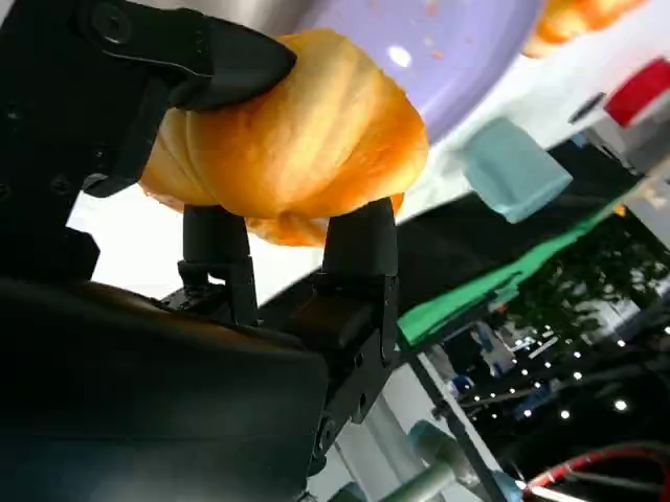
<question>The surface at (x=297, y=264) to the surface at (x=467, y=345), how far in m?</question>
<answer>3.89 m</answer>
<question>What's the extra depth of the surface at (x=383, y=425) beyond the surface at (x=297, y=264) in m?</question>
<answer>1.25 m</answer>
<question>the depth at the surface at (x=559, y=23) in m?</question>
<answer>0.30 m</answer>
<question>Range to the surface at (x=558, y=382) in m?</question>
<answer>4.54 m</answer>
